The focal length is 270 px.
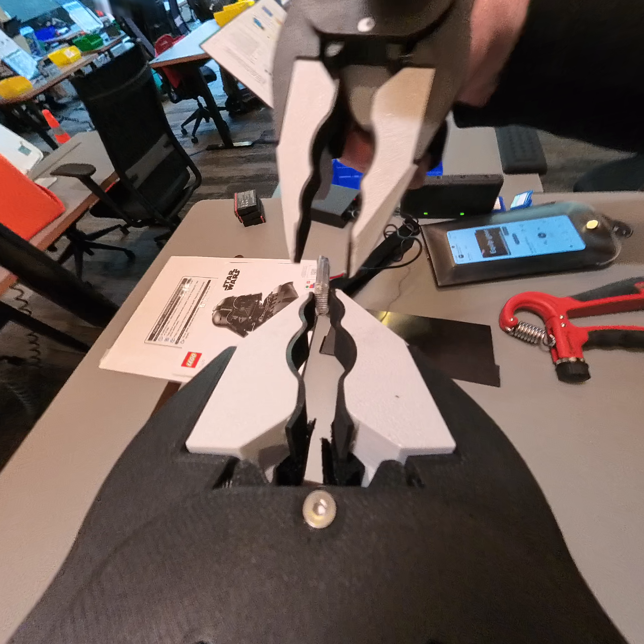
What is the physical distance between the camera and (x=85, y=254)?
2304 millimetres

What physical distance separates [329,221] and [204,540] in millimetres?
453

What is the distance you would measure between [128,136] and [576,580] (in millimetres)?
1788

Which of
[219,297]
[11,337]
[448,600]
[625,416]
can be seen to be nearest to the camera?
[448,600]

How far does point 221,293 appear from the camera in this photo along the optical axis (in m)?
0.41

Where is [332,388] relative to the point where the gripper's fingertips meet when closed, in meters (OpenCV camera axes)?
(0.012, 0.092, 0.156)

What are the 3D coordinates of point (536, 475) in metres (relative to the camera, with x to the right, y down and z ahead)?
(0.187, 0.133, 0.235)

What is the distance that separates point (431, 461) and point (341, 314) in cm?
6.5

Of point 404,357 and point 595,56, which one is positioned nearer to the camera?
point 404,357

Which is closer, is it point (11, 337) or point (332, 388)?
point (332, 388)

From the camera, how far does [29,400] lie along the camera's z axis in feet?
4.24

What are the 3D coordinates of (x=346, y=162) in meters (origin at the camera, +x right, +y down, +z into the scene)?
(0.018, -0.118, 0.200)

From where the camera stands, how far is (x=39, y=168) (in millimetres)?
1632

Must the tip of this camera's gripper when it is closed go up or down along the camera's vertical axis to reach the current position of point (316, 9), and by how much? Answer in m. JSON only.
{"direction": "up", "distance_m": 0.135}

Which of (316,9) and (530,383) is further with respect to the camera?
(530,383)

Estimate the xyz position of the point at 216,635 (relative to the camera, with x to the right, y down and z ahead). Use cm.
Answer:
(-1.4, 4.3, 3.7)

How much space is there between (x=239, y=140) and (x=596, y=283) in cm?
347.9

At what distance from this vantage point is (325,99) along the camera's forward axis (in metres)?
0.14

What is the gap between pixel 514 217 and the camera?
1.211 ft

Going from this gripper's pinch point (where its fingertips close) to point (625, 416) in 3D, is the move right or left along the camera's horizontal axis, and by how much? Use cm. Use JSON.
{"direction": "right", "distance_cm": 27.6}

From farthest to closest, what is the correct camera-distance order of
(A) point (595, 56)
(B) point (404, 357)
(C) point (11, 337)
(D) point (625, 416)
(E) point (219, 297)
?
(C) point (11, 337), (E) point (219, 297), (D) point (625, 416), (A) point (595, 56), (B) point (404, 357)

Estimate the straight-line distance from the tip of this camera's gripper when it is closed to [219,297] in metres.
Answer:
0.30

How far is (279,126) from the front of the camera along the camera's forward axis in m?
0.15

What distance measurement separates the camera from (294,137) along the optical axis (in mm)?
145

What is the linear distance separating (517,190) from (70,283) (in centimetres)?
99.1

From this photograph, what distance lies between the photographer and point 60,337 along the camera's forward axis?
5.150 feet

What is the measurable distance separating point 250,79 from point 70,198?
130.8 centimetres
